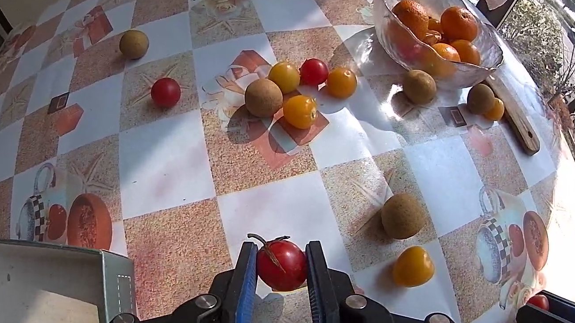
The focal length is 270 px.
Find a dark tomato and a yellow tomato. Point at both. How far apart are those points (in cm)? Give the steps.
Dark tomato: pixel (164, 91), depth ≈ 16.9 cm
Yellow tomato: pixel (285, 73), depth ≈ 17.3 cm
Difference across the image ≈ 8.3 cm
Depth difference = 17.3 - 16.9 = 0.4 cm
Distance = √(difference across the image² + depth difference²) = √(8.3² + 0.4²) = 8.3 cm
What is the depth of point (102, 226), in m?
0.149
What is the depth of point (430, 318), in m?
0.065
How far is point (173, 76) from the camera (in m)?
0.194
